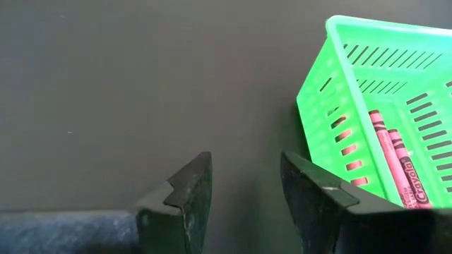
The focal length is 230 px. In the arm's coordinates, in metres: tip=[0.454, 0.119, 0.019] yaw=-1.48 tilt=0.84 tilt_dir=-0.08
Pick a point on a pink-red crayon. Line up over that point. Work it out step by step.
Pink-red crayon: at (417, 186)
Spot straight below the gripper: (237, 176)
Offset right in the image ≈ 0.109 m
Offset up in the image ≈ -0.003 m
Image right, in the arm's axes = (cos(yaw), sin(yaw)) = (cos(-1.48), sin(-1.48)) = (0.091, -0.996)
Image up, in the arm's axes = (-sin(yaw), cos(yaw)) = (0.996, 0.091)
Move = offset right · image right + offset up · image up = 0.109 · (0.091, -0.996) + (-0.003) · (0.996, 0.091) = (0.007, -0.109) m
New position = tip + move = (0.454, 0.119) + (0.007, -0.109) = (0.461, 0.010) m
Length of the move = √(0.007² + (-0.109)²) = 0.109 m
Lined up before the move (within 0.02 m)? 0.109 ≥ 0.02, so no
